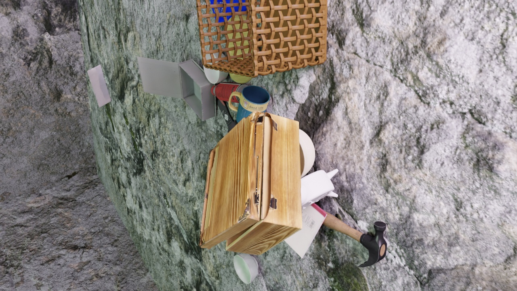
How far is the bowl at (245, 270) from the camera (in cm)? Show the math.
Edges: (245, 253), (245, 283)
Real size ≈ 11.5 cm
Size in the image = 283 − 253 = 30 px
Focal length ≈ 370 px
Distance = focal length × real size / size in the image = 370 × 11.5 / 30 = 141.8 cm
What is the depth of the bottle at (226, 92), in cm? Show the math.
Edges: (210, 91), (247, 85)
Real size ≈ 12.1 cm
Size in the image = √((247 − 210)² + (91 − 85)²) = 37 px
Distance = focal length × real size / size in the image = 370 × 12.1 / 37 = 121.0 cm
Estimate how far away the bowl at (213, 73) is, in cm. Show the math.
Edges: (206, 54), (220, 82)
Real size ≈ 10.3 cm
Size in the image = √((220 − 206)² + (82 − 54)²) = 31 px
Distance = focal length × real size / size in the image = 370 × 10.3 / 31 = 122.9 cm
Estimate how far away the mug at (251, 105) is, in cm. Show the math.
Edges: (230, 108), (268, 93)
Real size ≈ 12.3 cm
Size in the image = √((268 − 230)² + (108 − 93)²) = 41 px
Distance = focal length × real size / size in the image = 370 × 12.3 / 41 = 111.0 cm
